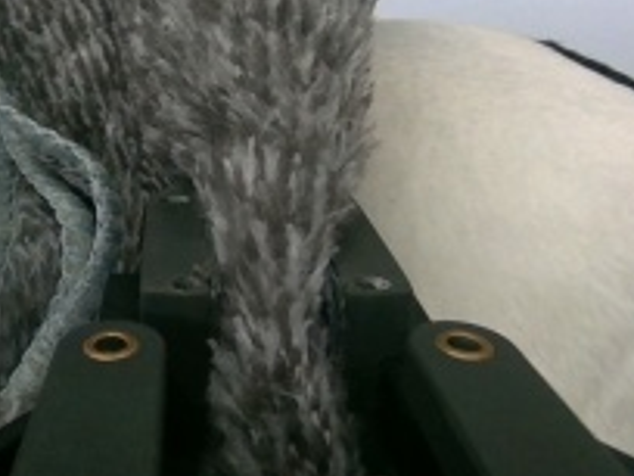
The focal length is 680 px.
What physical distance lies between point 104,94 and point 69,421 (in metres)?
0.07

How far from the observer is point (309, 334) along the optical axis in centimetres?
8.1

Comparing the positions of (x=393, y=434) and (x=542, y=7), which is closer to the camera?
(x=393, y=434)

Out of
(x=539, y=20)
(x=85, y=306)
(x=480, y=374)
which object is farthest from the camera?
(x=539, y=20)

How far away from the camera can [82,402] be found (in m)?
0.06

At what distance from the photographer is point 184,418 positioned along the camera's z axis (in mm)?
78

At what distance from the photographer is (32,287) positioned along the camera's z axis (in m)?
0.11

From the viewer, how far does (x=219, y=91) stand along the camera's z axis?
91 millimetres

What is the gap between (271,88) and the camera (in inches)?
3.55

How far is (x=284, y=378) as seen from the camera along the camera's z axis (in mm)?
78

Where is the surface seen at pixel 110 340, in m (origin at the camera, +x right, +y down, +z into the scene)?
(-0.022, 0.011, 0.072)

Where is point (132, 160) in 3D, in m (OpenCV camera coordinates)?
(-0.031, -0.013, 0.110)

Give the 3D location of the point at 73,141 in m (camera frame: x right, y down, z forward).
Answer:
(-0.042, -0.016, 0.110)

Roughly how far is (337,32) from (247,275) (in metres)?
0.04

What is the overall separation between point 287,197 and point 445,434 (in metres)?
0.03

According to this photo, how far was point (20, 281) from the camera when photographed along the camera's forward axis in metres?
0.11

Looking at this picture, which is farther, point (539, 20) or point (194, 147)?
point (539, 20)

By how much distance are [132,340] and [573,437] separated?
4.3cm

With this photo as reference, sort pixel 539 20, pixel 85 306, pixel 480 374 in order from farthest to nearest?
pixel 539 20 → pixel 85 306 → pixel 480 374

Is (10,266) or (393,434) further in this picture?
(10,266)

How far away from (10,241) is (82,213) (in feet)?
0.05

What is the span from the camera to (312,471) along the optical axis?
0.255ft

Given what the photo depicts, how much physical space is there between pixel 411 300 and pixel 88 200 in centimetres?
5.9
